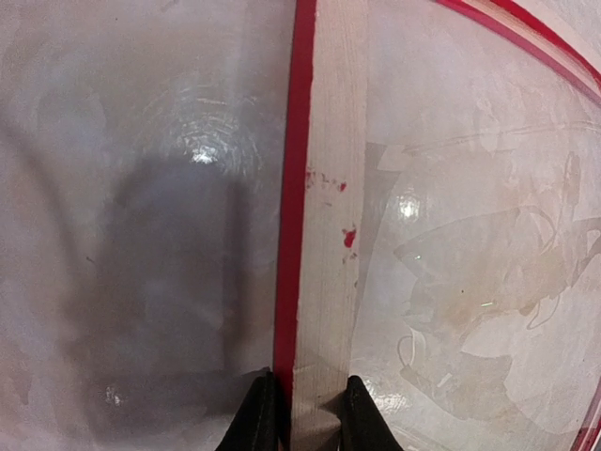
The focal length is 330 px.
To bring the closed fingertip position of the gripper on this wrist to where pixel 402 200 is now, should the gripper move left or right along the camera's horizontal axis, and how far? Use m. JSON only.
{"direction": "right", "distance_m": 0.032}

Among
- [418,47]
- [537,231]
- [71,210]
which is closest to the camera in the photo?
[71,210]

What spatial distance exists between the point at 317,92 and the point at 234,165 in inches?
1.18

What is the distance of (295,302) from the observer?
82 mm

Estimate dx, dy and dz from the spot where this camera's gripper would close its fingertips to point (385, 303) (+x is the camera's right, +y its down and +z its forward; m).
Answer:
(0.027, -0.025, 0.013)

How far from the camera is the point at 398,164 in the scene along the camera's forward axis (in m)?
0.105

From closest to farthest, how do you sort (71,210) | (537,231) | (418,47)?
(71,210), (418,47), (537,231)

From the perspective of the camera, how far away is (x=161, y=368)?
0.280 ft

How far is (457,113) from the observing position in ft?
0.367

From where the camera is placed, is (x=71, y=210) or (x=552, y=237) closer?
(x=71, y=210)

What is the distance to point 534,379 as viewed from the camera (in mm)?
149

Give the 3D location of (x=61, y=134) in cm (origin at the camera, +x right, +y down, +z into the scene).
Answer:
(-6.5, -2.5, 7.2)

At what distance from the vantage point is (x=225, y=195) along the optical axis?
0.289 ft

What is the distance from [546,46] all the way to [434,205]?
5.32 inches

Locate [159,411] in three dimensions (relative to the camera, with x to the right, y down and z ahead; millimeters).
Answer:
(-44, 57, 85)

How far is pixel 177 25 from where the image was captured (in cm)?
7.9

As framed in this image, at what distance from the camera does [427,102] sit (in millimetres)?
107

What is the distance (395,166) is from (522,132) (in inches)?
3.10

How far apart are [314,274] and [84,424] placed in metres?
0.089

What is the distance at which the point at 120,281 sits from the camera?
0.264 ft

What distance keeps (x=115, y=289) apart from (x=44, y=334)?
29 millimetres

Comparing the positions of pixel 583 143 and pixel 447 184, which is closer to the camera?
pixel 447 184

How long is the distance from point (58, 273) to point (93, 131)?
40 mm

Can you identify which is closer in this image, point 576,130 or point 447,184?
point 447,184

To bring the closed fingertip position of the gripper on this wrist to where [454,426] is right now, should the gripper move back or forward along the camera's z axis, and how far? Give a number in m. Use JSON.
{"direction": "forward", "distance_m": 0.033}

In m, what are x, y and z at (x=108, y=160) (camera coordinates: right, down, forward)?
(-0.051, -0.018, 0.077)

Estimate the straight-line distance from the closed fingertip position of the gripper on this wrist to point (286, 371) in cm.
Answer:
1.9
